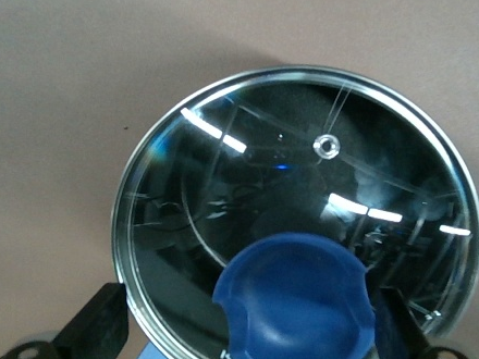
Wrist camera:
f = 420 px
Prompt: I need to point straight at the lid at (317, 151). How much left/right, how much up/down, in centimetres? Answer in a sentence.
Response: Adjust 3.2 cm to the right and 5.5 cm up.

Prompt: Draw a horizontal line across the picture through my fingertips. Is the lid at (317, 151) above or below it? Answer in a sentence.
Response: The lid at (317, 151) appears above the fingertips in the picture.

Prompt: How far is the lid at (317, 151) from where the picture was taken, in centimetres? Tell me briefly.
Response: Roughly 24.3 cm.

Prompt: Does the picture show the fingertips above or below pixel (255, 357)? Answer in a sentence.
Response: The fingertips appear above pixel (255, 357) in the picture.

